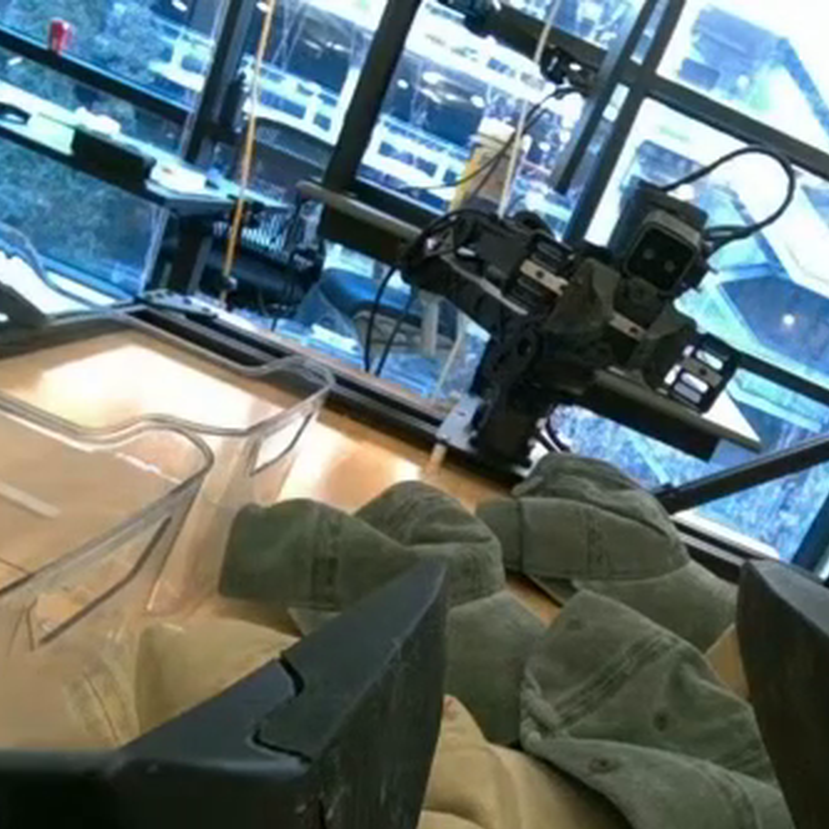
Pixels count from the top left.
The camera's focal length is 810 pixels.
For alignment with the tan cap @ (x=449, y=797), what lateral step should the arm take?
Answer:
left: 0.029 m
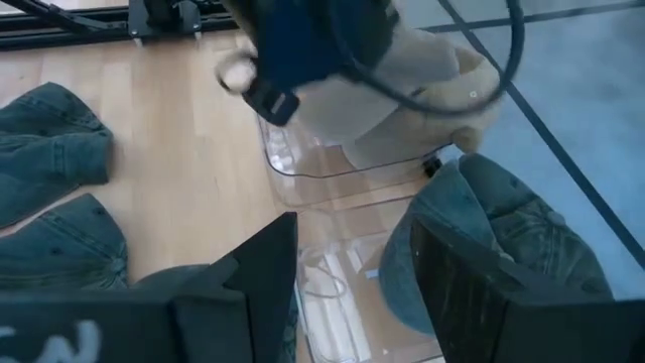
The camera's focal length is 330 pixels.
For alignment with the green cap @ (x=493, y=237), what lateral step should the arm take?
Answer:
right: 0.155 m
